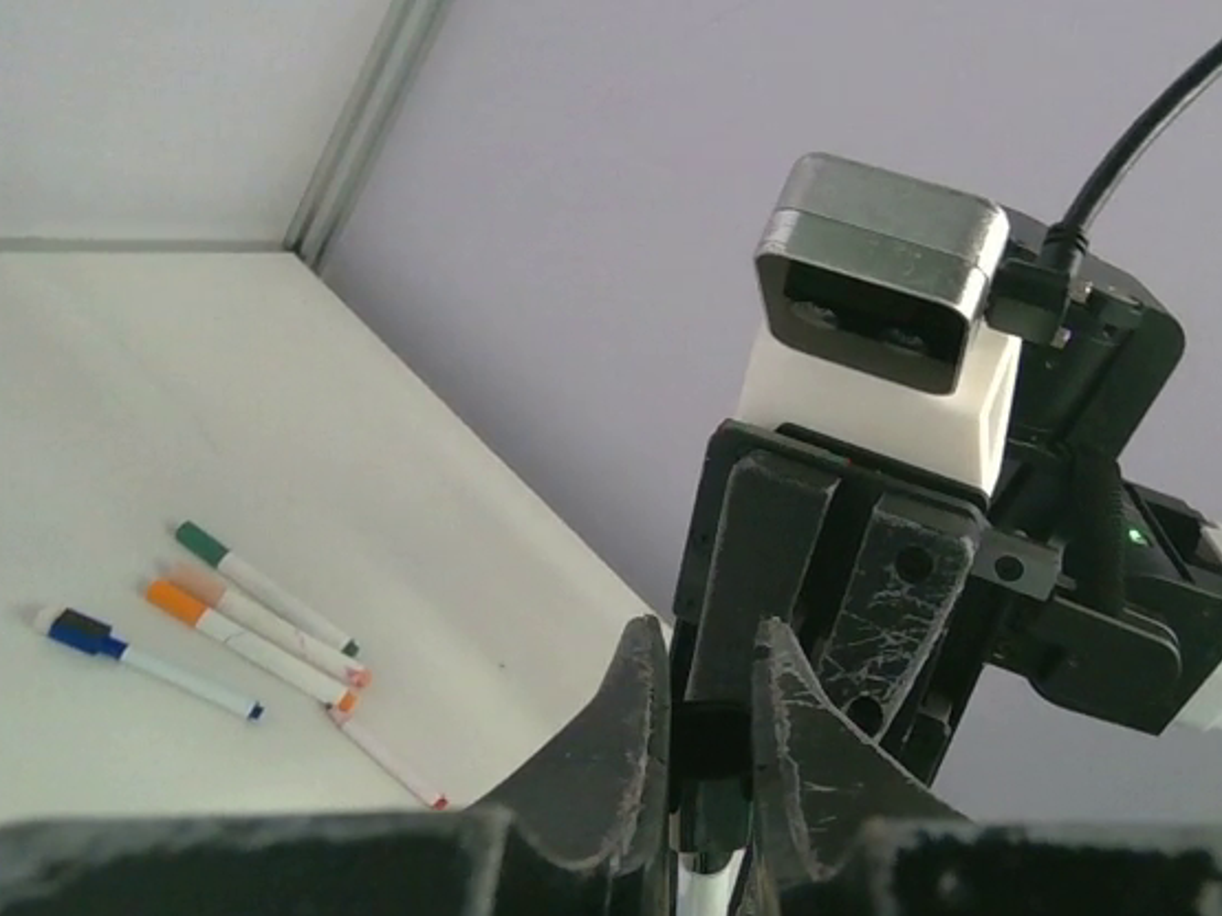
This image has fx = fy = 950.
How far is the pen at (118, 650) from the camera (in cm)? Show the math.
Actual size ≈ 11.2 cm
Opposite edges: (41, 612), (253, 719)
Apparent size = √((253 − 41)² + (719 − 612)²) = 237 px
Distance from the camera = focal length × actual size / apparent size = 950 × 11.2 / 237 = 44.9 cm
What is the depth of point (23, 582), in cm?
46.5
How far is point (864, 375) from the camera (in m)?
0.195
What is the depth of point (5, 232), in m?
0.631
